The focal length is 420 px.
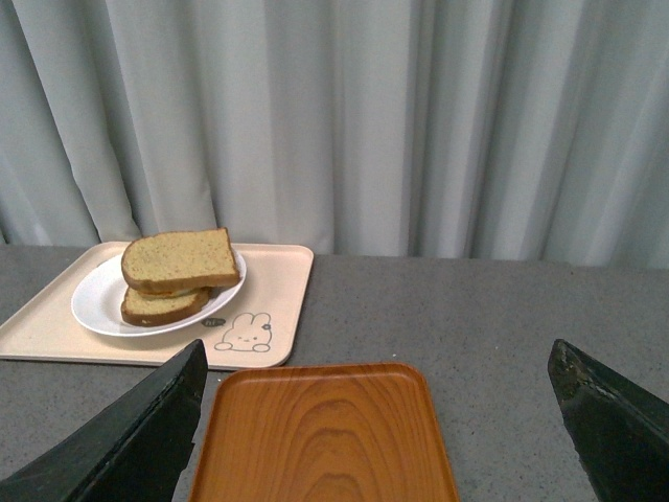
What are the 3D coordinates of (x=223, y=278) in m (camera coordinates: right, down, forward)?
(-0.144, 0.029, 0.535)

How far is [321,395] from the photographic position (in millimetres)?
435

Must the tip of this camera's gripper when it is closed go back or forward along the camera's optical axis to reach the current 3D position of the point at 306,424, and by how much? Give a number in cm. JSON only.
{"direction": "forward", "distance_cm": 30.7}

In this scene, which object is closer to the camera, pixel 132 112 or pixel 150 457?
pixel 150 457

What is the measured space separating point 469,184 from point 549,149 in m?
0.116

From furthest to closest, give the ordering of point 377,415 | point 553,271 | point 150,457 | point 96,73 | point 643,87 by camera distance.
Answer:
point 553,271
point 96,73
point 643,87
point 377,415
point 150,457

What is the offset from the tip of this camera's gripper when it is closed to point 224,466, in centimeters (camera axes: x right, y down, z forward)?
(-10.7, 16.6, 27.0)

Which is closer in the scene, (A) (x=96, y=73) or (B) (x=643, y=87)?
(B) (x=643, y=87)

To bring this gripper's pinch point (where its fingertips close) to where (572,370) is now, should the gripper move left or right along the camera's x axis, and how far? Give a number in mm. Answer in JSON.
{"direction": "right", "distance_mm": 44}

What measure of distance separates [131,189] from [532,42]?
2.052 feet

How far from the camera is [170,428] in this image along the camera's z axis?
81mm

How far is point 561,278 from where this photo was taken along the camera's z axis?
0.618 m

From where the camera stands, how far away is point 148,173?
61.8cm

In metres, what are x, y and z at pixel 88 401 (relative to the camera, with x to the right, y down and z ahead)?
(-0.263, 0.155, 0.439)

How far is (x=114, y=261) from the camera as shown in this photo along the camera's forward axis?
0.640 meters

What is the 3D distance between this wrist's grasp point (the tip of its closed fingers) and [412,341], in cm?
42.4

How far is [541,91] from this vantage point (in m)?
0.551

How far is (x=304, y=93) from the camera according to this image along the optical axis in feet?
1.835

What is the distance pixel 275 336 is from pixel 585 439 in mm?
451

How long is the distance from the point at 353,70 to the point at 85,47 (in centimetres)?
35.9

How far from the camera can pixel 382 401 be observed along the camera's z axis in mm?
428

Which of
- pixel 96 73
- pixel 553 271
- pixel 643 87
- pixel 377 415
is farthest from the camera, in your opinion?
pixel 553 271

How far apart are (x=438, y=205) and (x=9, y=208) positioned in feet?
2.381

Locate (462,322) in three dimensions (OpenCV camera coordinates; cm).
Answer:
(16.4, 8.6, 53.6)

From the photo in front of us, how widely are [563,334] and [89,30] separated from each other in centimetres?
73.3

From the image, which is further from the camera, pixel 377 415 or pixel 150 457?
pixel 377 415

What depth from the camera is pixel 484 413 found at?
1.365ft
